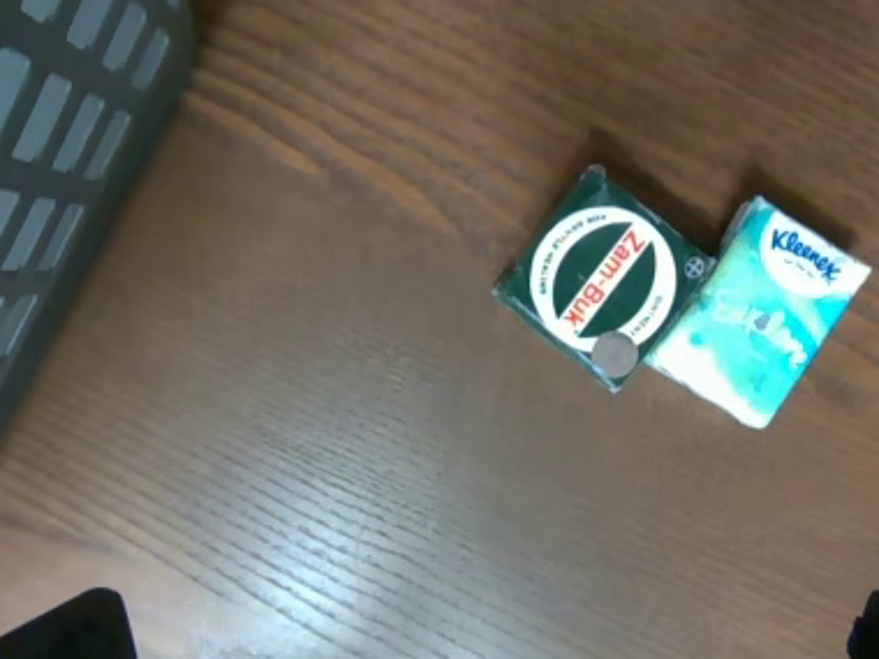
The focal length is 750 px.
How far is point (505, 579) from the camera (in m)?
0.318
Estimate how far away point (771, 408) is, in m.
0.281
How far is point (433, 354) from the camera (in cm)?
31.3
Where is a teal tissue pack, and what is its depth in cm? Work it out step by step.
Pixel: (739, 347)
Endpoints: (705, 395), (811, 232)
Span in pixels = sqrt((811 - 705)^2 + (395 - 232)^2) = 194 px
Real span: about 7.2 cm
Depth = focal length * real span / span in pixels = 750 * 7.2 / 194 = 27.8 cm
